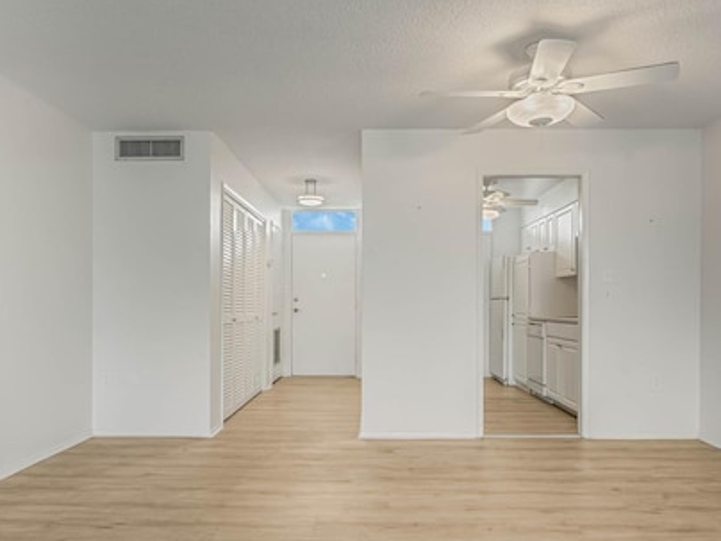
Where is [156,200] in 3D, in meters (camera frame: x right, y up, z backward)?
(-1.67, 0.56, -4.38)

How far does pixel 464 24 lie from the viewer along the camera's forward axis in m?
2.70

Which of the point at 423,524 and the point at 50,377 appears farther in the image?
the point at 50,377

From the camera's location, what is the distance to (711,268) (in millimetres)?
4098

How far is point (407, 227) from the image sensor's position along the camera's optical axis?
14.1ft

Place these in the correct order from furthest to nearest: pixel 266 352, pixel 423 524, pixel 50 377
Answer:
pixel 266 352 > pixel 50 377 > pixel 423 524

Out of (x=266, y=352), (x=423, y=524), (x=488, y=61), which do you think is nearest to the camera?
(x=423, y=524)

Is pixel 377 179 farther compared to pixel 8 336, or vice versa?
pixel 377 179

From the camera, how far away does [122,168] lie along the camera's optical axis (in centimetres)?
442

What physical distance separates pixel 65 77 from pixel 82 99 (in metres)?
0.36

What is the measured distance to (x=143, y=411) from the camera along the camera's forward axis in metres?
4.28

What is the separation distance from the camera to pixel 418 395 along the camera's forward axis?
4.19 m

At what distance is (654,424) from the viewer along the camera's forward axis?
4.16m

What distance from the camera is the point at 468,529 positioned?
2.39 meters

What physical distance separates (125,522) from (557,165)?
3.89m

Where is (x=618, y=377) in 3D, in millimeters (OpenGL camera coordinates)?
(2076, -869, -4196)

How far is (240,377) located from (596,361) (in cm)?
341

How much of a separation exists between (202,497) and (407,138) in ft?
9.89

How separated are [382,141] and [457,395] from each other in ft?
6.97

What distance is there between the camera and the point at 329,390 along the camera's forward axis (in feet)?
21.9

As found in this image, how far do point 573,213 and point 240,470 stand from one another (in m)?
4.23

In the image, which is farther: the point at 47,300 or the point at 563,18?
the point at 47,300

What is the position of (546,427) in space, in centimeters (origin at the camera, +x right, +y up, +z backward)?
(163, -138, -453)
